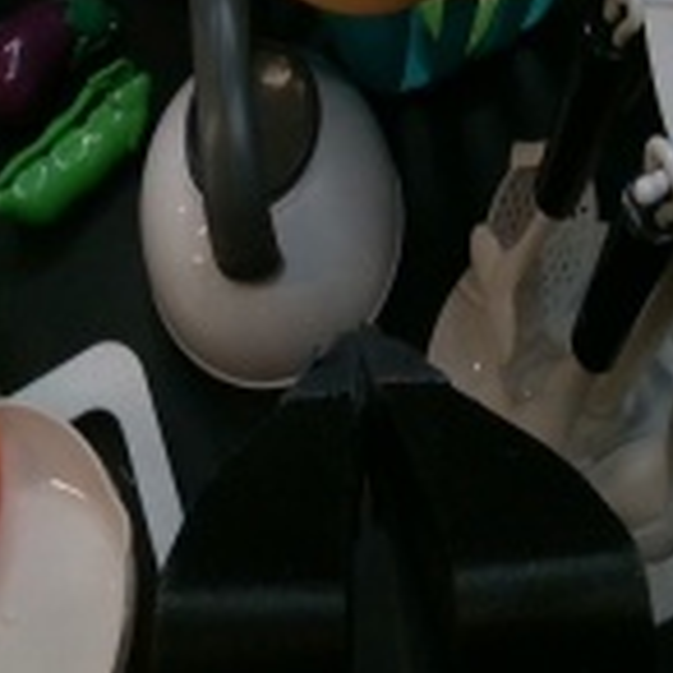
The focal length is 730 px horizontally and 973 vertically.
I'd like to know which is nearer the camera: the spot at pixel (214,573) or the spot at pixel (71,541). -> The spot at pixel (214,573)
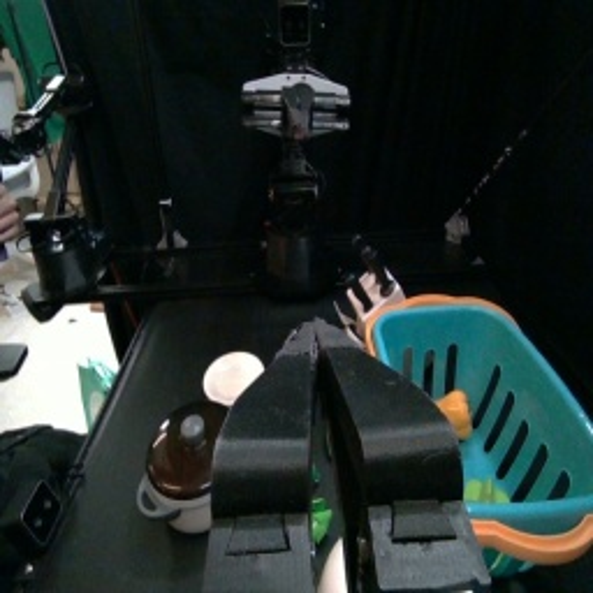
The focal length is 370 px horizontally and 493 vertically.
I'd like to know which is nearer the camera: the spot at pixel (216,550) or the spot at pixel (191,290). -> The spot at pixel (216,550)
